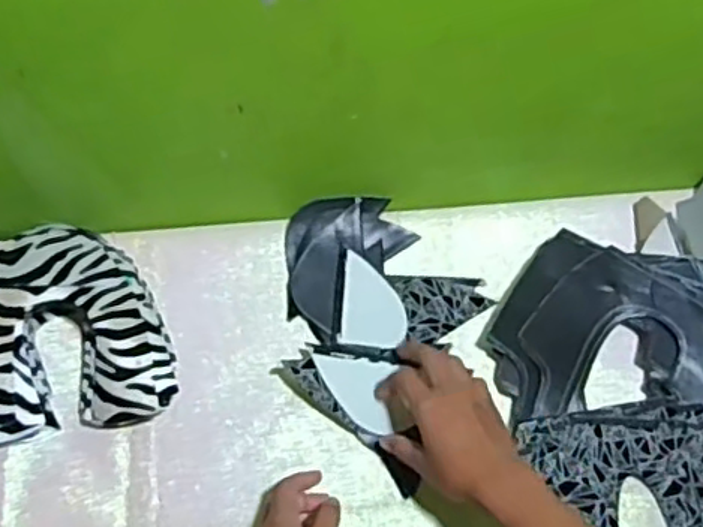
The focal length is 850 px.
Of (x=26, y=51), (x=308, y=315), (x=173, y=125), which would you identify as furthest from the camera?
(x=308, y=315)

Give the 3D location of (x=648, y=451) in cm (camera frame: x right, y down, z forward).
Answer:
(24.8, 15.7, 69.9)

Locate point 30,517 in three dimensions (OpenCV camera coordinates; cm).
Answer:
(-25.4, 20.1, 68.3)

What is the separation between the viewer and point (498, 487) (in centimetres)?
58.1

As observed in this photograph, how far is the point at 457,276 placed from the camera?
0.795m

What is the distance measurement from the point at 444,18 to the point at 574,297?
0.293 meters

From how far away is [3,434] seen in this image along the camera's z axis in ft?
2.238

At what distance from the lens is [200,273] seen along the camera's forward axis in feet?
2.590

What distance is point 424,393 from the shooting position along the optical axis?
25.27 inches

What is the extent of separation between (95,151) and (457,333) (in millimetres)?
358

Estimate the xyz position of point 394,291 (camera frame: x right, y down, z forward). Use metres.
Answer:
(0.039, 0.025, 0.759)

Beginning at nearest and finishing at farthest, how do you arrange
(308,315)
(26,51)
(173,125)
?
(26,51)
(173,125)
(308,315)

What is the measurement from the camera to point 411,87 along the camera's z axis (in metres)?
0.647

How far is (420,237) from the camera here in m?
0.799

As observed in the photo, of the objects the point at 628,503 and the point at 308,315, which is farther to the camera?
the point at 308,315

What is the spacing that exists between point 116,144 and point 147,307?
138mm

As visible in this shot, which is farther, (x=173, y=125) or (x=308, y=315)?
(x=308, y=315)

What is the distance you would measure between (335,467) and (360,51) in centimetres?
33.8

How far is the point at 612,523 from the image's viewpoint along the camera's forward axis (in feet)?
2.238

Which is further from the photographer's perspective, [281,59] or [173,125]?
[173,125]

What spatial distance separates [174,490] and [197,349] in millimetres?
123

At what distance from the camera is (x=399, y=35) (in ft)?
1.959

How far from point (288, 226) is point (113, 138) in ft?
0.605
